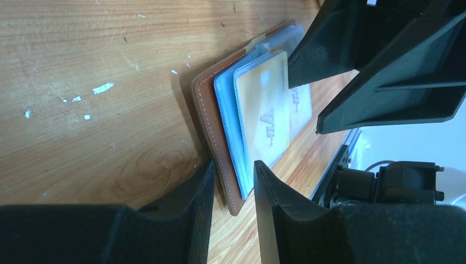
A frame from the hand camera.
lateral offset of the tiny white scrap at <101, 89> from the gripper fingers?
A. 55 mm left
B. 55 mm right
A
Where along the depth axis is the tiny white scrap at <101, 89>, counting from the camera?
A. 151 mm
B. 96 mm
B
